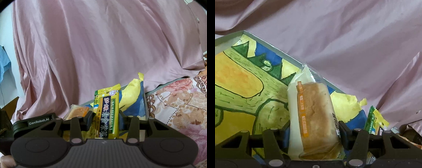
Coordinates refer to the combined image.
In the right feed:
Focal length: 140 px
Q: How far off is pixel (318, 13) from whoever took this picture in cm? Reply in plain English.
A: I'd estimate 36.7 centimetres.
Q: quick q: pixel (235, 110) under 7 centimetres from the cam? Answer yes or no.
A: no
Q: Work out how far pixel (274, 63) is from the camera's viewpoint. Measure in cm. Reply in plain English.
A: Somewhere near 29.3 centimetres.
Q: Tell me if pixel (293, 149) is farther away than pixel (318, 64). Answer yes or no.
A: no
Q: Please estimate how far pixel (274, 63) lies from pixel (318, 13). Measure in cm. Reply in plain English.
A: Estimated: 20.5 centimetres.
